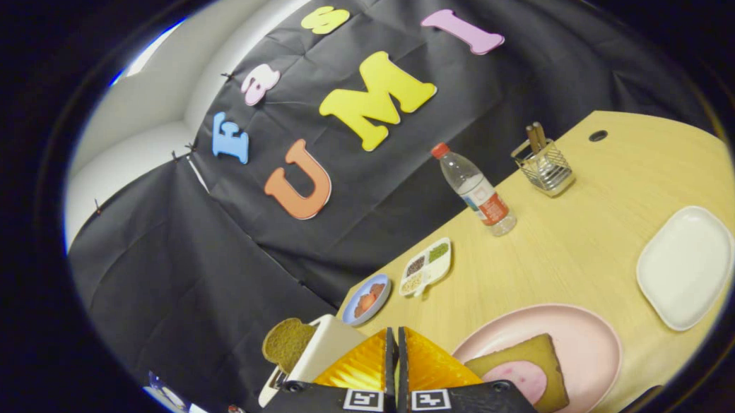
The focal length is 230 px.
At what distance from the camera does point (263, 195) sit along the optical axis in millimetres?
1007

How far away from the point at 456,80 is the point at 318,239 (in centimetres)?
90.2

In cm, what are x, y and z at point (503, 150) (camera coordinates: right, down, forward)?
(44.7, -23.4, 65.0)

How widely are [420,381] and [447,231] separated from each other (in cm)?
60.6

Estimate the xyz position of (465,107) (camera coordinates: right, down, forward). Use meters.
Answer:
(0.306, -0.391, 0.644)

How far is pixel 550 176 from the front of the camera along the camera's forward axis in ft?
1.058

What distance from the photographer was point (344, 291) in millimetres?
1010

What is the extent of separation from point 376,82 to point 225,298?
47.52 inches

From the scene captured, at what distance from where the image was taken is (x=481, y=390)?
50mm

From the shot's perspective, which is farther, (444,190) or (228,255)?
(228,255)

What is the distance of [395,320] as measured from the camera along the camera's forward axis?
18.45 inches

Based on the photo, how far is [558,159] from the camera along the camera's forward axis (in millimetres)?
309

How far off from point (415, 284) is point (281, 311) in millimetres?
727

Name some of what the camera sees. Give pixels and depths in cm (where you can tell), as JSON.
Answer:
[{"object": "wire holder", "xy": [545, 166]}, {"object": "round pink slice", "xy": [521, 380]}, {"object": "bread slice", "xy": [545, 358]}, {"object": "small divided tray", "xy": [427, 266], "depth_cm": 53.0}]

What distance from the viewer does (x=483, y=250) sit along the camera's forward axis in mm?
419

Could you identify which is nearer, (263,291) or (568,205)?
(568,205)

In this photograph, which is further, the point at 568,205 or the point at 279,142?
the point at 279,142

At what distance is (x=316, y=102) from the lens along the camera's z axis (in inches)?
31.64
